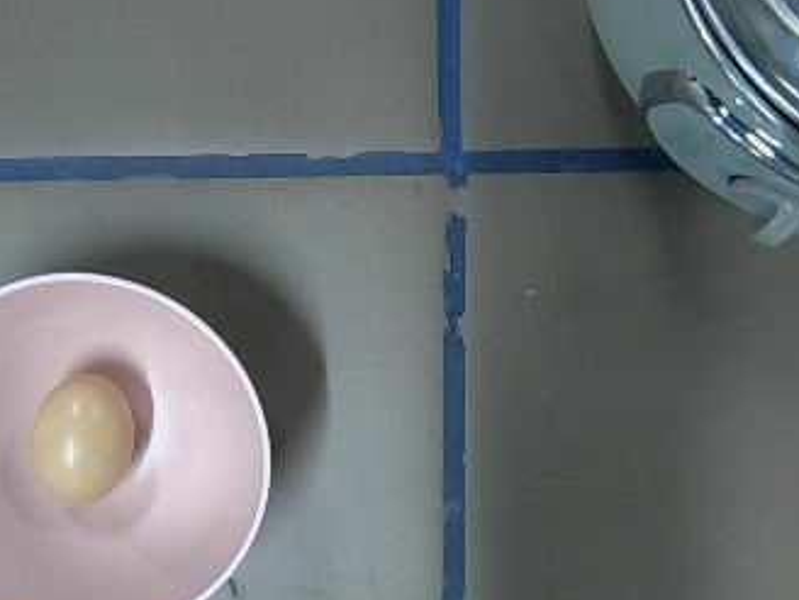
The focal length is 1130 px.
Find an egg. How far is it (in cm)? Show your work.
Location: (84, 432)
Opposite edges: (82, 374), (82, 506)
Size in the image = 506 - 374 = 132 px
Real size ~ 5.6 cm
Distance from the camera = focal length * real size / size in the image = 1130 * 5.6 / 132 = 47.9 cm
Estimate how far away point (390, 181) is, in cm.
49.1
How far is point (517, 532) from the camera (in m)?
0.515
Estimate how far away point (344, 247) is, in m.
0.496
